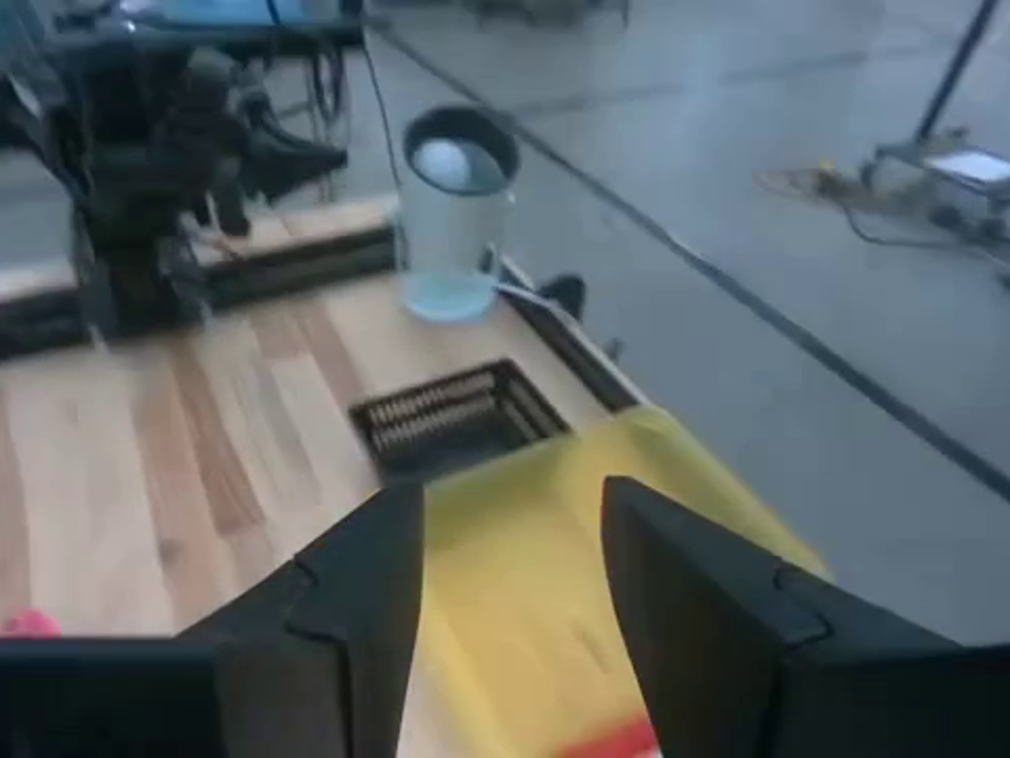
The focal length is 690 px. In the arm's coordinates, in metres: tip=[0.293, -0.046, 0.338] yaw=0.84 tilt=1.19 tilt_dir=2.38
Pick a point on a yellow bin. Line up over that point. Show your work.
Yellow bin: at (520, 634)
Where the gripper would land: below the image
Error right in the image ≈ 0.058 m
Error up in the image ≈ 0.165 m
Image right, in the arm's axes = (cos(yaw), sin(yaw)) = (cos(0.84), sin(0.84)) = (0.667, 0.745)
Image up, in the arm's axes = (-sin(yaw), cos(yaw)) = (-0.745, 0.667)
Move = error right · image right + error up · image up = 0.058 · (0.667, 0.745) + 0.165 · (-0.745, 0.667) = (-0.084, 0.153) m
Target = tip + move = (0.293, -0.046) + (-0.084, 0.153) = (0.209, 0.107) m
Distance to move = √((-0.084)² + 0.153²) = 0.175 m
Lined up before the move (within 0.02 m)? 0.175 ≥ 0.02, so no
